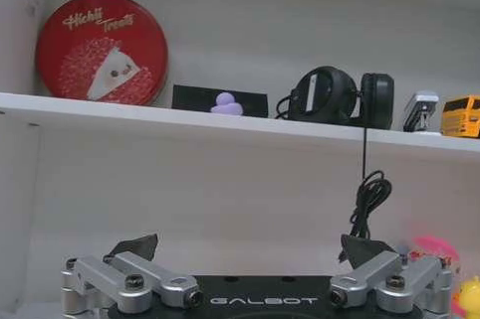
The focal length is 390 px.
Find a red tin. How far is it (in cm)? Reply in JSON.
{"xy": [102, 49], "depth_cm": 65.6}
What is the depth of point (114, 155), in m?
0.72
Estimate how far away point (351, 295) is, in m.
0.13
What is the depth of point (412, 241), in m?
0.80
